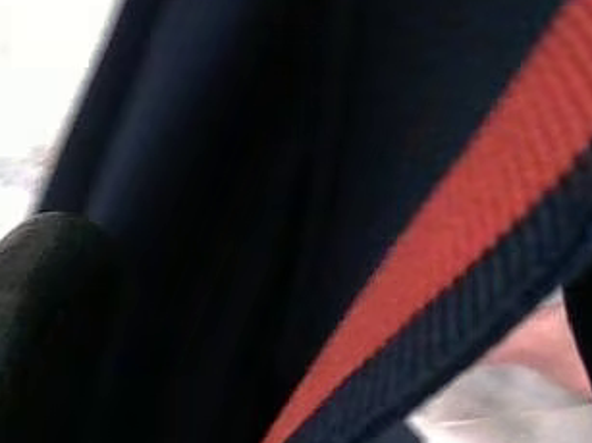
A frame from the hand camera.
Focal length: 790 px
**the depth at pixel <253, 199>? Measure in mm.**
Approximately 111 millimetres.

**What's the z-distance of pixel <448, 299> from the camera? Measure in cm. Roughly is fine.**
Approximately 6 centimetres.

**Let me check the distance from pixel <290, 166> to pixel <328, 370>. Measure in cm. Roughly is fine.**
Approximately 4 centimetres.

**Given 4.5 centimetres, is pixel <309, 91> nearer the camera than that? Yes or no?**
No.

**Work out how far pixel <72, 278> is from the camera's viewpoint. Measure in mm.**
Approximately 82 millimetres.

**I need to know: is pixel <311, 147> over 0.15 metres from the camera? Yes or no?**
No.

